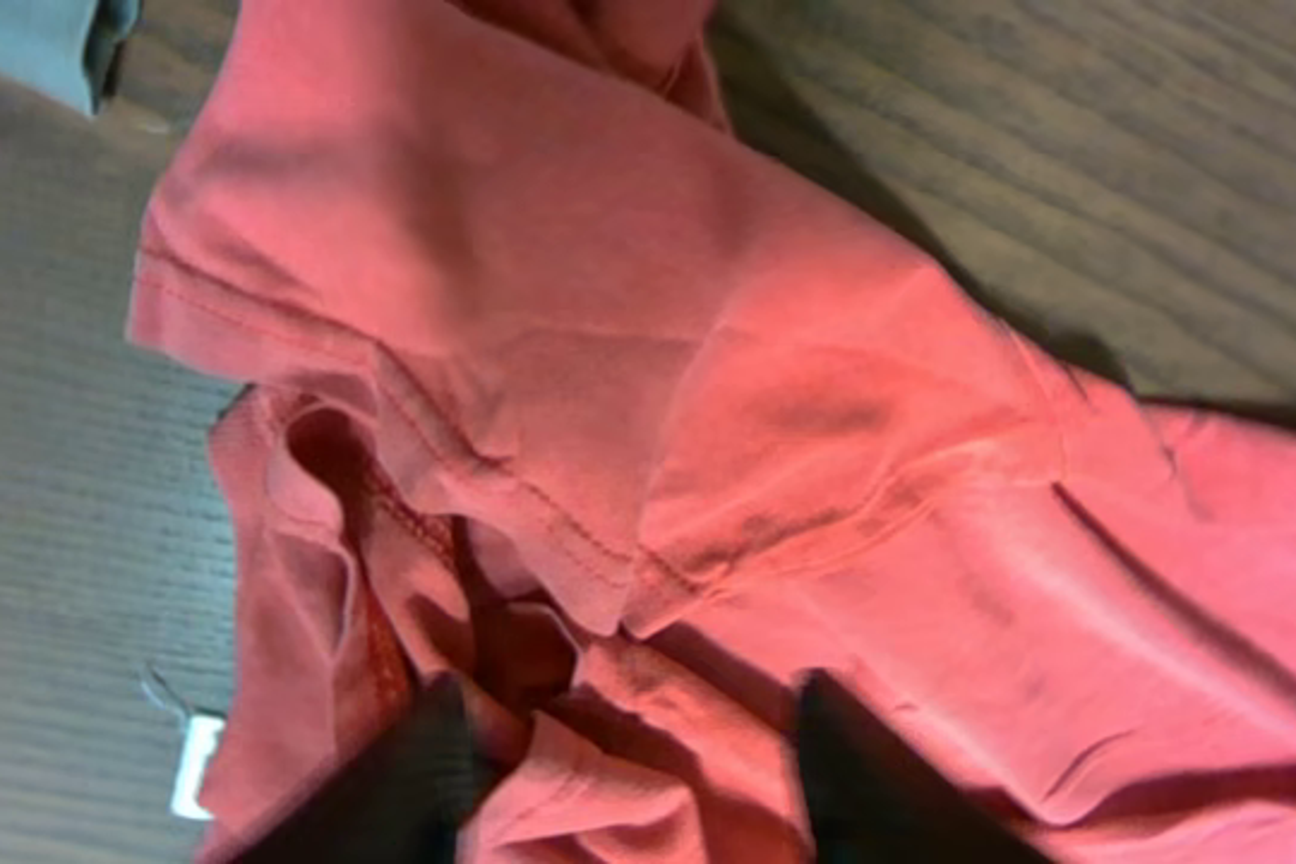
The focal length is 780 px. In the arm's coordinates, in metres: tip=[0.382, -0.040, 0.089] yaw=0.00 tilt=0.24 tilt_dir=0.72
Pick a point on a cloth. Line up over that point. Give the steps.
Cloth: at (651, 457)
Spot straight below the gripper: (566, 497)
Offset right in the picture ≈ 0.018 m
Offset up in the picture ≈ 0.008 m
Picture right, in the arm's axes = (cos(yaw), sin(yaw)) = (cos(0.00), sin(0.00)) = (1.000, 0.000)
Picture up, in the arm's axes = (-sin(yaw), cos(yaw)) = (0.000, 1.000)
Move = offset right × picture right + offset up × picture up = 0.018 × (1.000, 0.000) + 0.008 × (0.000, 1.000) = (0.018, 0.008) m
New position = tip + move = (0.382, -0.040) + (0.018, 0.008) = (0.400, -0.032) m
Distance to move = √(0.018² + 0.008²) = 0.01970 m
Lined up before the move (within 0.02 m)? 0.01970 < 0.02, so yes
